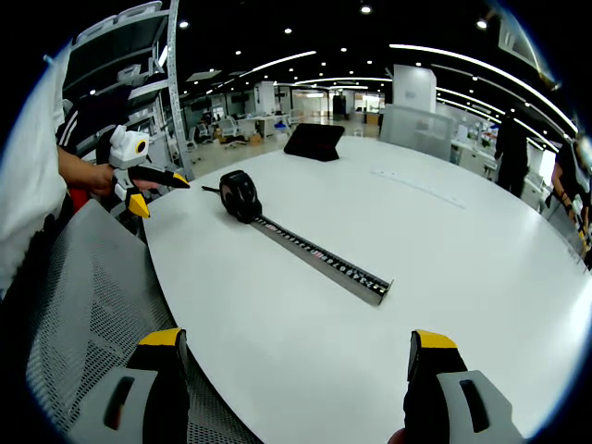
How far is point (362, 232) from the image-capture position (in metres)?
0.299

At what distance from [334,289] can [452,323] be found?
0.514ft

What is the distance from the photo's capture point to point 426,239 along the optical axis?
0.279 metres

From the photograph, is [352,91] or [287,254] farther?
[352,91]

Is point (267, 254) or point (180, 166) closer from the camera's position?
point (267, 254)

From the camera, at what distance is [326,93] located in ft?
16.436

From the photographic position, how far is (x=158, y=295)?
22.4 cm

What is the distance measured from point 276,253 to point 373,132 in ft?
17.490

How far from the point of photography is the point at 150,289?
0.232 meters

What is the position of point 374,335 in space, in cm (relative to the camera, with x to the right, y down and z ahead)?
(7.6, 10.1, 16.8)

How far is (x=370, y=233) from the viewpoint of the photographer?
0.296 m

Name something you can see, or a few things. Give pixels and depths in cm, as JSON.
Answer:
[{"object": "tape measure", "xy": [239, 194], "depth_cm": 31.3}]

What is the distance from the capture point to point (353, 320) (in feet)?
0.604

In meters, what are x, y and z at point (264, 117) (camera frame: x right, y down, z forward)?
(-0.907, -3.096, 4.405)

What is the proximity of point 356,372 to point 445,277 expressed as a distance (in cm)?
18.2

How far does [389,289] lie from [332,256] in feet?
0.273

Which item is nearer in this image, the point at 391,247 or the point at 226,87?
the point at 391,247

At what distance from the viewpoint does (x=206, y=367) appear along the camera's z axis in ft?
0.468
